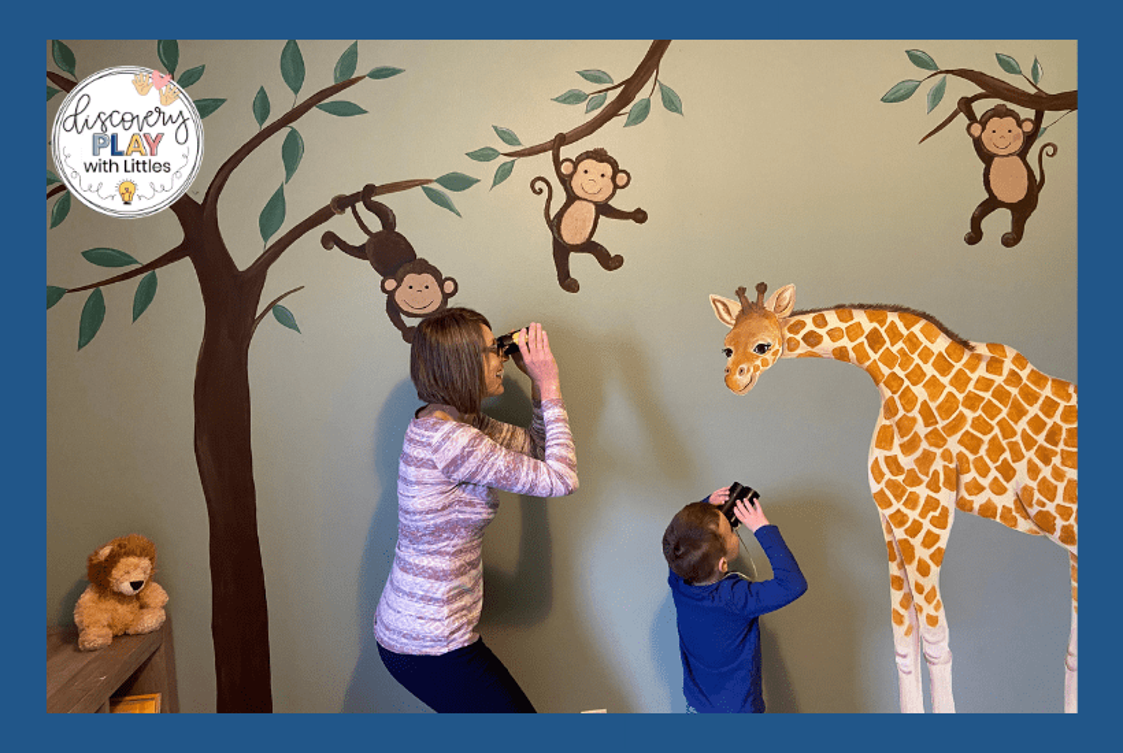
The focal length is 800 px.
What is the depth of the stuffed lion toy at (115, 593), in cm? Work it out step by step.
Edge pixels: (110, 541), (110, 644)
True span ~ 29.2 cm
Span in pixels = 644 - 541 = 103 px
Distance = focal length * true span / span in pixels = 800 * 29.2 / 103 = 226.8 cm
